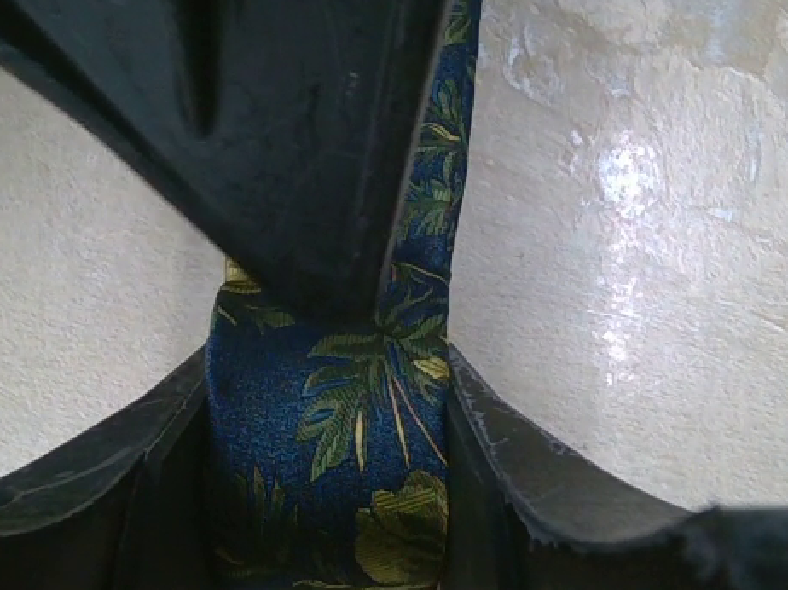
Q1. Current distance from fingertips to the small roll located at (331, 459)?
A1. 42 millimeters

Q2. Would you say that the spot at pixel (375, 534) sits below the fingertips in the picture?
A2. yes

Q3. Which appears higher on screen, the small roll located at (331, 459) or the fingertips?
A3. the fingertips

